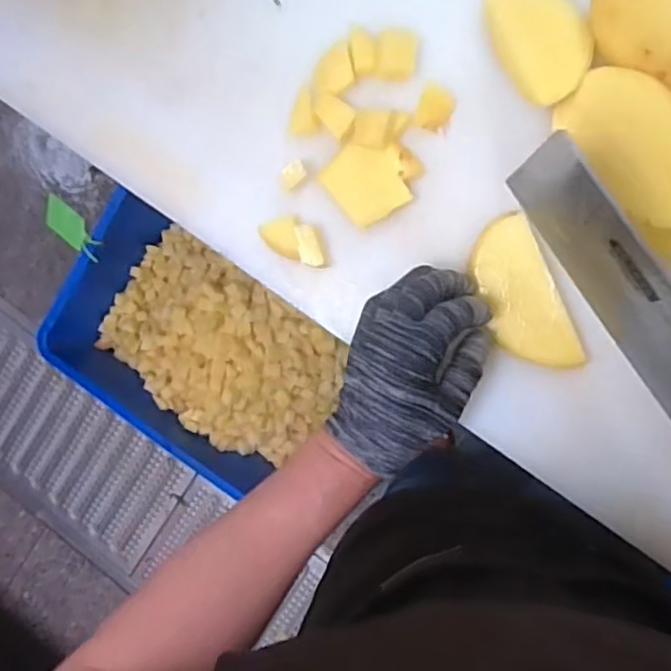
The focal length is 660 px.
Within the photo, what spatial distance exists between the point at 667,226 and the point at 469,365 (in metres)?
0.145

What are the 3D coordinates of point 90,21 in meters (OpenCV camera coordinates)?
(-0.188, -0.241, 0.507)

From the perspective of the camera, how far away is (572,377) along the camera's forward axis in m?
0.451

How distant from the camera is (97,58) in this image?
0.510 metres

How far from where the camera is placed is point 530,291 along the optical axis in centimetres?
44.0

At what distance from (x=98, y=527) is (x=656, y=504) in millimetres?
1415

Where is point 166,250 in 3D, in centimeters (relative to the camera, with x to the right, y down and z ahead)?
(-34.7, -17.5, 135.9)

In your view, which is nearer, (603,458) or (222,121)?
(603,458)

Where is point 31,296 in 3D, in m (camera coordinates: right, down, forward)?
(-0.789, -0.100, 1.718)

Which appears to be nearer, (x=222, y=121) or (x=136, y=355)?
(x=222, y=121)

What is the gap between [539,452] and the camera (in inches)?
17.87

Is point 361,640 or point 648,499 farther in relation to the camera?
point 648,499

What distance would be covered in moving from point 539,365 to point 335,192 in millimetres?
185

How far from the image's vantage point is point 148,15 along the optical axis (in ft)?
1.638

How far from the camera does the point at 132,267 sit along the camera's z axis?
1.378 metres

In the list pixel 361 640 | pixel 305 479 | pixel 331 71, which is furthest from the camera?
pixel 331 71

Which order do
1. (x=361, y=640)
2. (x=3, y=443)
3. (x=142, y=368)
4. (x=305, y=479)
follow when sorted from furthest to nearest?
(x=3, y=443), (x=142, y=368), (x=305, y=479), (x=361, y=640)

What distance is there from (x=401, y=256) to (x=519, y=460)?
0.164 meters

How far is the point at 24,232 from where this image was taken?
167.0cm

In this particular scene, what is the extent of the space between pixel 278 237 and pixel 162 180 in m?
0.110

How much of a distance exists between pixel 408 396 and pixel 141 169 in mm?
280

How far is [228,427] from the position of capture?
4.141 ft

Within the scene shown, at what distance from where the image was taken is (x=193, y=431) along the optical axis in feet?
4.191
